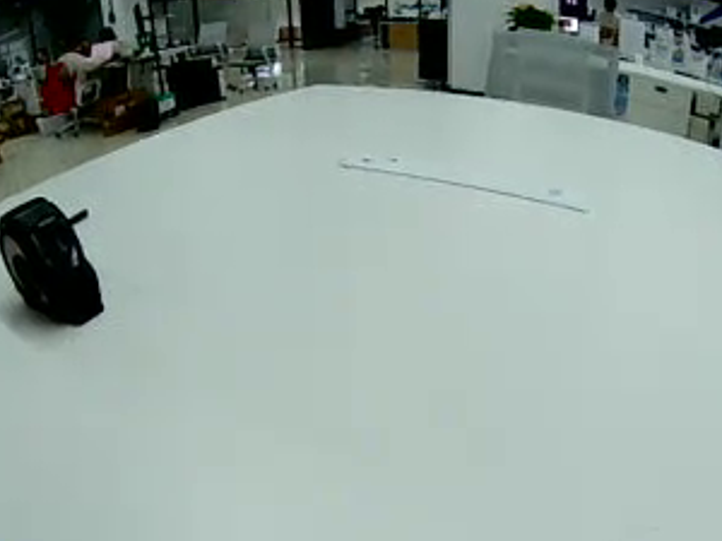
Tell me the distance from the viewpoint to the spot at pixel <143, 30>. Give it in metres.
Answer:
4.360 metres
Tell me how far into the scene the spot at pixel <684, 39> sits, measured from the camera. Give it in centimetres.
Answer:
436.4 centimetres
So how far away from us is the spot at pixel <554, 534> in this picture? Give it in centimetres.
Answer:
18.5 centimetres
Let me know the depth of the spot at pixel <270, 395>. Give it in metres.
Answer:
0.266 metres
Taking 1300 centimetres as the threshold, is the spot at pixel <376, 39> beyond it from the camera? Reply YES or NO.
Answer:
NO
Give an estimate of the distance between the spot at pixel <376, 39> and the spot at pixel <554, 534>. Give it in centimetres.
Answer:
652.6 centimetres
